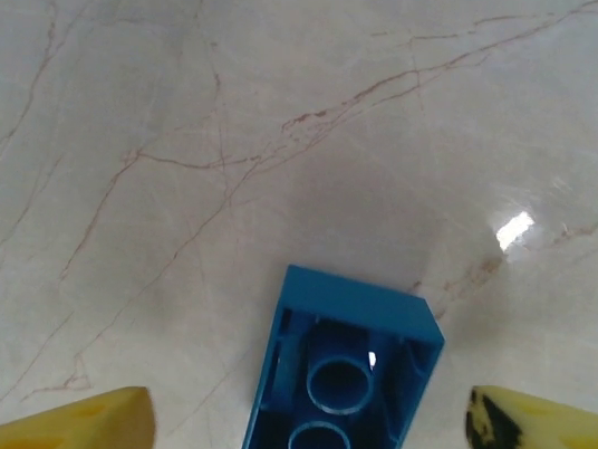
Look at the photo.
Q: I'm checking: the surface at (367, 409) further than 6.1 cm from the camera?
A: Yes
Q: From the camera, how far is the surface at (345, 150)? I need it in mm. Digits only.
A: 95
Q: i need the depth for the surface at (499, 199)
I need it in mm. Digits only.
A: 96
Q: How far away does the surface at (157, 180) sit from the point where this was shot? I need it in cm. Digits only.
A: 9.9
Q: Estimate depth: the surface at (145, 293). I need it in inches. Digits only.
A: 4.2
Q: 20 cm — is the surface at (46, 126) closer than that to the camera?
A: Yes
